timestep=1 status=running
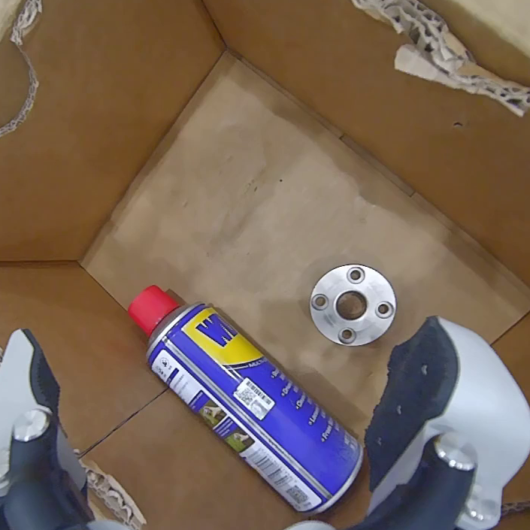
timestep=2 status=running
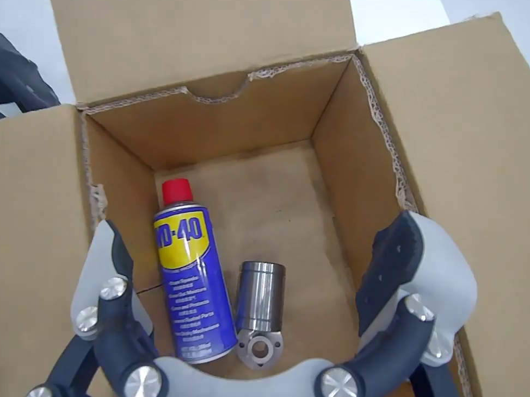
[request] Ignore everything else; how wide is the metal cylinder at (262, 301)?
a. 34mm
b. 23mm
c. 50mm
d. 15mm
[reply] c
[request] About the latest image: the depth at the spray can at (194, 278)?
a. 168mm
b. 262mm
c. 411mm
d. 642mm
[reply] b
